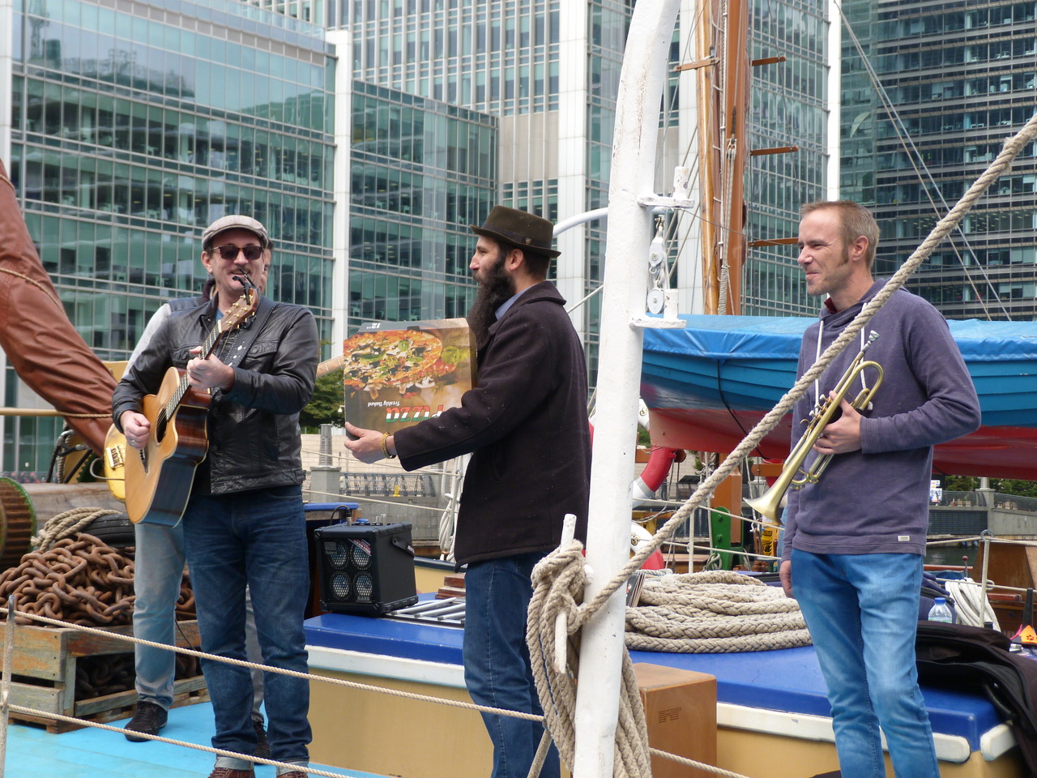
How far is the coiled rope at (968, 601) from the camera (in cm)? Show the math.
Edge pixels: (945, 582), (999, 630)
Real size ≈ 34.7 cm
Size in pixels = √((999 - 945)² + (630 - 582)²) = 72 px
Focal length ≈ 1070 px
Distance = focal length × real size / size in pixels = 1070 × 34.7 / 72 = 515.7 cm
